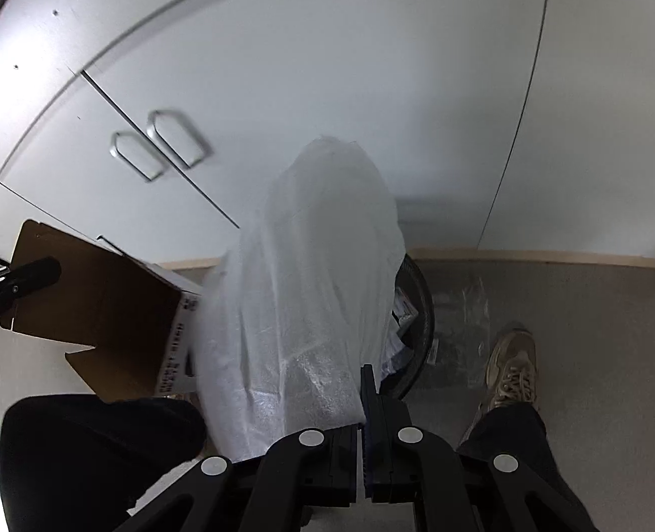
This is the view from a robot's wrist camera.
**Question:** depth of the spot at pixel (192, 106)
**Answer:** 0.299 metres.

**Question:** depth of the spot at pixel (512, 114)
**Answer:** 0.270 metres.

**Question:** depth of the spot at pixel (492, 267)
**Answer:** 0.597 metres.

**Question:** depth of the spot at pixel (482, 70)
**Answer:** 0.228 metres.

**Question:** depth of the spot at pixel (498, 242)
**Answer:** 0.567 metres.

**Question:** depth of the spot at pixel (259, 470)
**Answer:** 0.060 metres.

